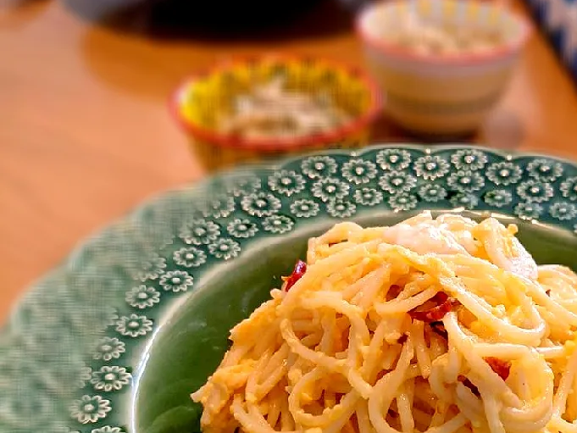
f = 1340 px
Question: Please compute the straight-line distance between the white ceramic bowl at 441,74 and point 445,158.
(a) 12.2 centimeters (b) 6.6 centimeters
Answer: (a) 12.2 centimeters

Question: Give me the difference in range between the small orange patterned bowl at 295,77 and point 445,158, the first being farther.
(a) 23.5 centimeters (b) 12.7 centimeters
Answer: (b) 12.7 centimeters

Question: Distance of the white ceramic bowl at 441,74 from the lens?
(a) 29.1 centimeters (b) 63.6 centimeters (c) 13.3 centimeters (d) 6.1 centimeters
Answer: (b) 63.6 centimeters

